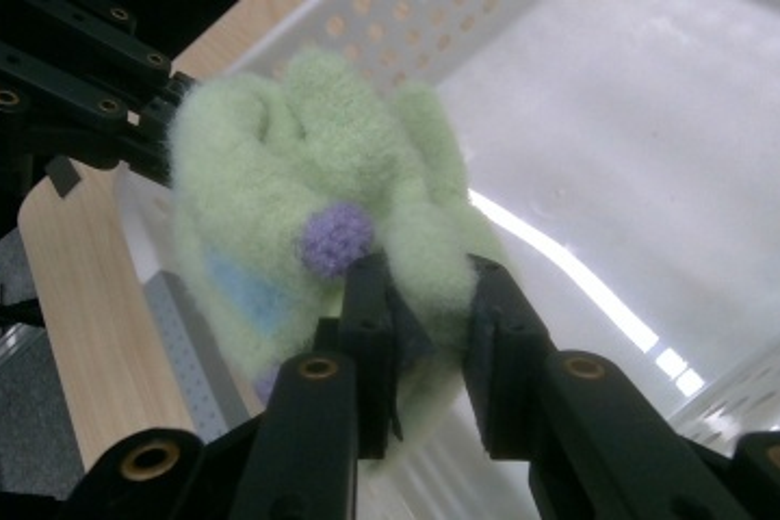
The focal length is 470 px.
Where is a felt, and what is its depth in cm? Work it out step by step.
Position in the image: (319, 167)
Edges: (173, 183), (472, 285)
Size in pixels = sqrt((472 - 173)^2 + (285 - 183)^2) = 316 px
True size ≈ 6.2 cm
Distance from the camera = focal length * true size / size in pixels = 470 * 6.2 / 316 = 9.2 cm
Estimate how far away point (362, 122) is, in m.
0.09
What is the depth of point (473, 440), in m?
0.19
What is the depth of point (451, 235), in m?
0.09
